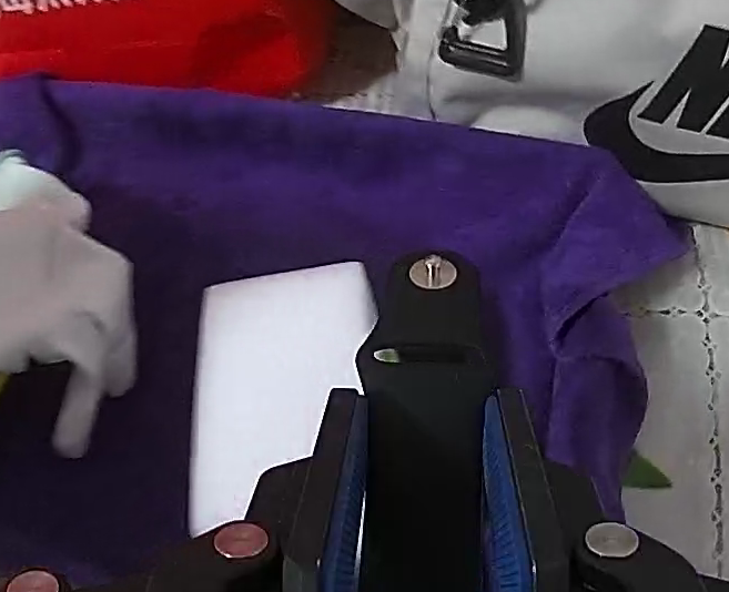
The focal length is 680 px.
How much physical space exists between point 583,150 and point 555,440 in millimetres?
116

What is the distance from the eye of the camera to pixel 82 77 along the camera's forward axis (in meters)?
0.32

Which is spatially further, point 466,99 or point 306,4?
point 306,4

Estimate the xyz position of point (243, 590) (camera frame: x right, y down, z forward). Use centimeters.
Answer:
(-1.5, 3.5, 7.5)

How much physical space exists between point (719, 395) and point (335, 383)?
14.6 cm

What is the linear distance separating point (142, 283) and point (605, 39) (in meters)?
0.21

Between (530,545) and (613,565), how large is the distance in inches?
0.40

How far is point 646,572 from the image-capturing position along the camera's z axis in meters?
0.07

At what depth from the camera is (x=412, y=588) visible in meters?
0.11

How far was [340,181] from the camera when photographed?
0.29 meters

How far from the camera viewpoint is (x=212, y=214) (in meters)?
0.30

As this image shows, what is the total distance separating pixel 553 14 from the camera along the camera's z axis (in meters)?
0.22

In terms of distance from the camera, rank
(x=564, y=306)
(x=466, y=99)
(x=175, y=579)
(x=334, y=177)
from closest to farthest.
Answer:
(x=175, y=579)
(x=564, y=306)
(x=466, y=99)
(x=334, y=177)

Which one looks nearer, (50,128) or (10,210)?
(10,210)

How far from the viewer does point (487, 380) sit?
0.12 meters

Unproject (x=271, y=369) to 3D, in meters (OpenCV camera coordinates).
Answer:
(-0.026, 0.020, 0.186)

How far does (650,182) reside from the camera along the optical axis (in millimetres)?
249

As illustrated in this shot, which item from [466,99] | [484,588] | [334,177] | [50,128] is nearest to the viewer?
[484,588]

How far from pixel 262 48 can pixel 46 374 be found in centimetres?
17.4

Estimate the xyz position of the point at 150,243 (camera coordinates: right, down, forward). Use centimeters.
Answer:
(-9.5, -2.2, 29.2)

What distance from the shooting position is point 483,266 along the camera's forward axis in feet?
0.86

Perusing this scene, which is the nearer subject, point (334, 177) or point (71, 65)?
point (334, 177)

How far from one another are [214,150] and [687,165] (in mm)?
204
